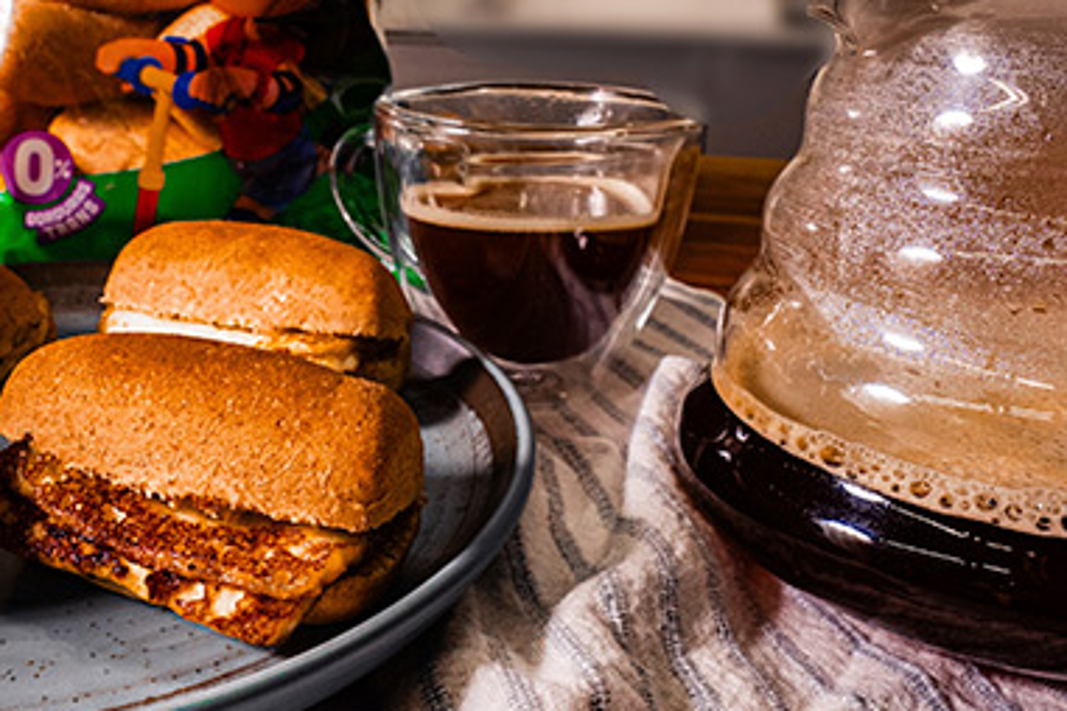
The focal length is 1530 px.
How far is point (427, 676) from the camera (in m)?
0.302
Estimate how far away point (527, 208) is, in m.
0.429
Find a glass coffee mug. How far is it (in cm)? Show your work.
Location: (525, 211)
Edge pixels: (331, 177), (679, 236)
Apparent size = sqrt((679 - 331)**2 + (236 - 177)**2) = 353 px
Actual size ~ 10.0 cm
Depth = focal length * actual size / apparent size = 1530 * 10.0 / 353 = 43.3 cm
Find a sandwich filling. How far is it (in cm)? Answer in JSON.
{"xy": [177, 547], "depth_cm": 31.3}
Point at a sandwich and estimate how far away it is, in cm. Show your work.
Location: (208, 480)
Edge pixels: (1, 429), (415, 519)
Apparent size = sqrt((415 - 1)**2 + (519 - 429)**2) = 424 px
Actual size ~ 8.8 cm
Depth = focal length * actual size / apparent size = 1530 * 8.8 / 424 = 31.8 cm
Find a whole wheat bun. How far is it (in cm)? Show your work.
Location: (219, 429)
Edge pixels: (7, 384), (421, 468)
Apparent size = sqrt((421 - 7)**2 + (468 - 384)**2) = 422 px
Actual size ~ 8.8 cm
Depth = focal length * actual size / apparent size = 1530 * 8.8 / 422 = 31.9 cm
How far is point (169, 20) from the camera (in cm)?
49.3
